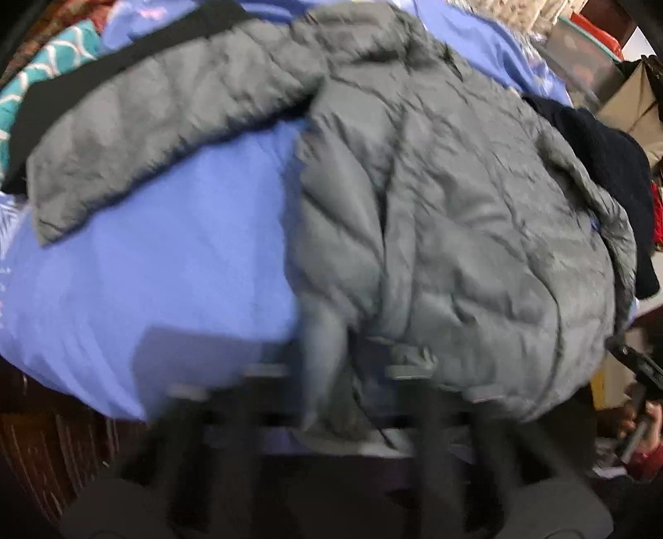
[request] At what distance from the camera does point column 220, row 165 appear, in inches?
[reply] 6.6 inches
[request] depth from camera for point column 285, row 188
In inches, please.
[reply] 6.9 inches
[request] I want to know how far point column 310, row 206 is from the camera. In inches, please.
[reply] 5.9 inches
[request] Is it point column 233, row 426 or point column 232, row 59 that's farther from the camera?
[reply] point column 232, row 59
